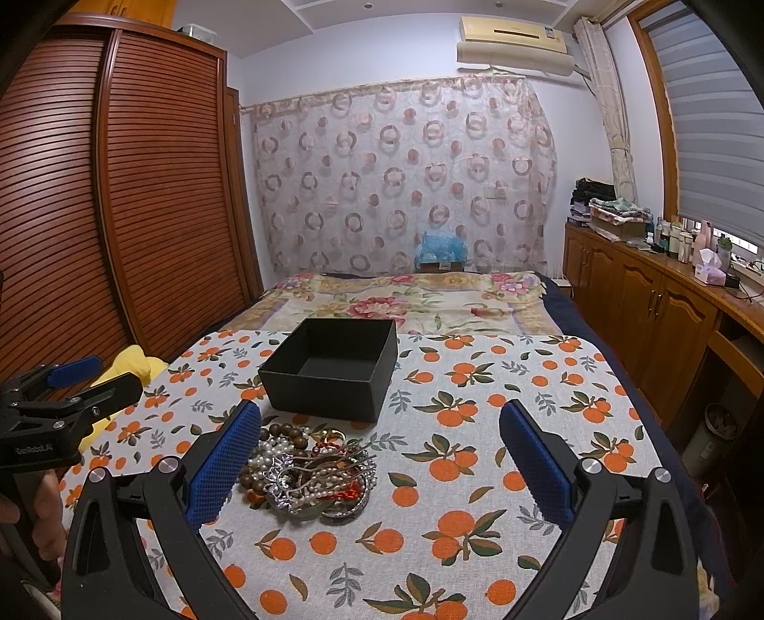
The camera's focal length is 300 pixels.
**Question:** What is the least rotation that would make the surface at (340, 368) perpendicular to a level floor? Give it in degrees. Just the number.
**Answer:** 89

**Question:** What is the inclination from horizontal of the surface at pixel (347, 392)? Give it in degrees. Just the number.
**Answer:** 90

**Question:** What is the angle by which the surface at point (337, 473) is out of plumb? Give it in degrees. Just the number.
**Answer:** 88

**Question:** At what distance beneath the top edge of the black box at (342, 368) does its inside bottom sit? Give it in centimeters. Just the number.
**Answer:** 5.5

